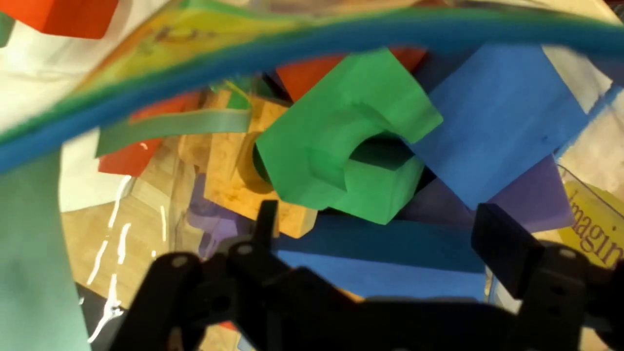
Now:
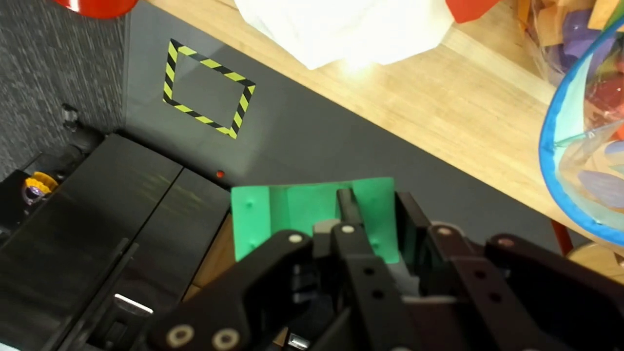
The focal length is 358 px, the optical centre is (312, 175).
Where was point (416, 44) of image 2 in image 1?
[90, 193]
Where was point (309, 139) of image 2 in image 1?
hidden
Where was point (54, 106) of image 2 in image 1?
out of view
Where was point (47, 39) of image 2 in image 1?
out of view
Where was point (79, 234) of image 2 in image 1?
out of view
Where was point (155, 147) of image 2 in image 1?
out of view
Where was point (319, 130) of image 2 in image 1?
hidden
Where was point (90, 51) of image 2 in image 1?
out of view
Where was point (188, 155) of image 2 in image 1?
out of view
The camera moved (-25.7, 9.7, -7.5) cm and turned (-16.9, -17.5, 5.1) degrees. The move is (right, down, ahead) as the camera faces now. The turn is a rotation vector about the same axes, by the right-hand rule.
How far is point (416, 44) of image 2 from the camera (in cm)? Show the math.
Match in image 1: (90, 193)
Lens distortion: small
With the camera's turn undone = (90, 193) rotated by (16.9, 17.5, -5.1) degrees = (216, 103)
Disparity in x = 216 - 416 = -200 px
Pixels from centre = 216 - 312 = -96 px
Depth = (focal length * move right - pixels from centre * move ahead) / disparity = (358 * (-25.7) - (-96) * (-7.5)) / (-200) = (-9200.6 - 720) / (-200) = -9920.6 / (-200) = 49.6 cm
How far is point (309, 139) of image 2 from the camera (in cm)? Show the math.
Match in image 1: hidden, so can't triangulate
Depth by eye ≈ 206.9 cm
